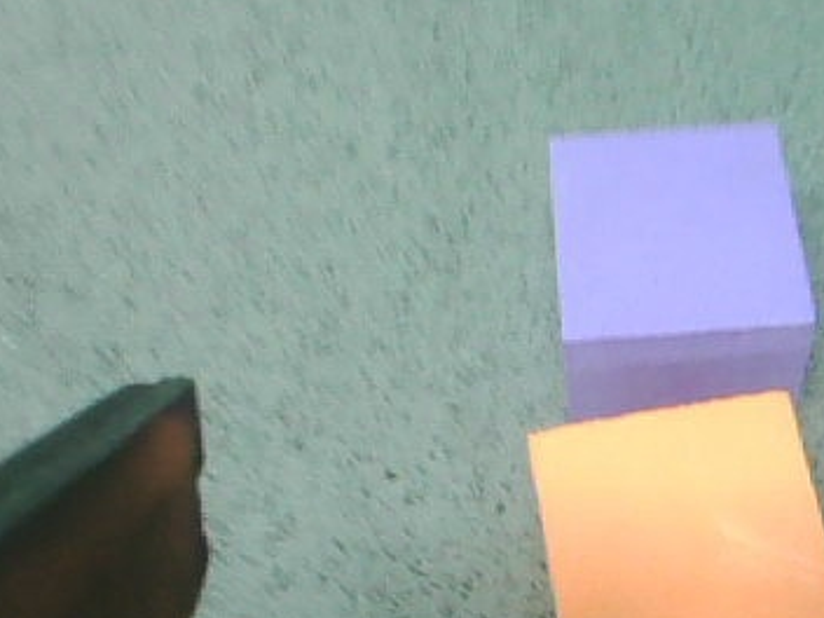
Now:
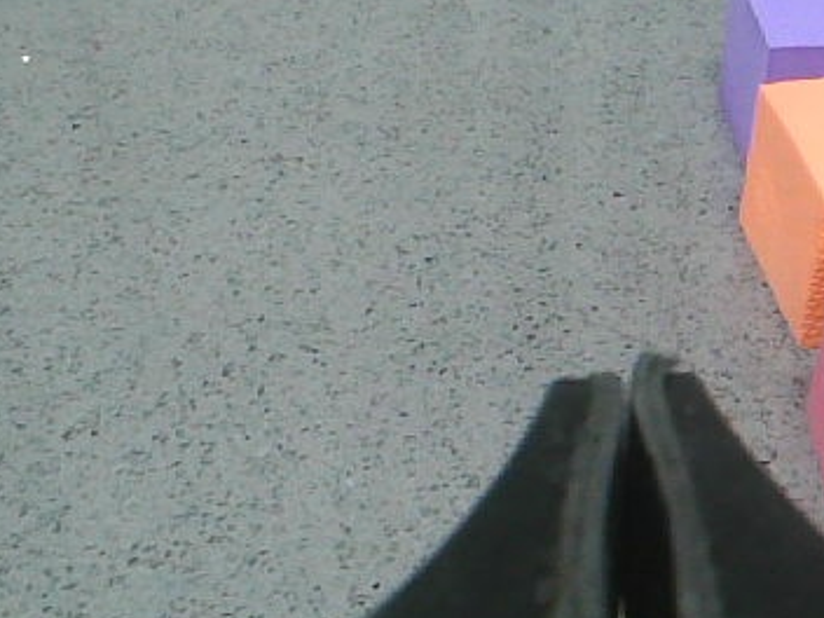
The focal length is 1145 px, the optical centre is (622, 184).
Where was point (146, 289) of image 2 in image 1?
out of view
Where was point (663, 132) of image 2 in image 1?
[474, 348]
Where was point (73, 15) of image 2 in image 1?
out of view
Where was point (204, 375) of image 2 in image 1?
out of view
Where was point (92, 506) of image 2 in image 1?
out of view
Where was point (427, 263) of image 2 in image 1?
hidden
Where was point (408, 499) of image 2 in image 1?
out of view
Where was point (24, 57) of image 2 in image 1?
out of view
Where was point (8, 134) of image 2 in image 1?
out of view
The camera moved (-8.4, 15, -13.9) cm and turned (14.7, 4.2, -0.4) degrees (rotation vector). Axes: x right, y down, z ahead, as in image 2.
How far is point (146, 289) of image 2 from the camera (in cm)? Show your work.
Match in image 1: out of view, so can't triangulate
Depth by eye ~ 37.0 cm
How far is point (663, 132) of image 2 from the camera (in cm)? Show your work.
Match in image 1: (474, 348)
Lens distortion: small
With the camera's turn undone = (474, 348) rotated by (-14.7, -4.2, 0.4) degrees = (370, 670)
Disparity in y = 670 - 132 = 538 px
Pixels from centre = 670 - 184 = 486 px
Depth = (focal length * move down - pixels from centre * move ahead) / disparity = (1145 * 15 - 486 * (-13.9)) / 538 = (17175 - (-6755.4)) / 538 = 23930.4 / 538 = 44.5 cm
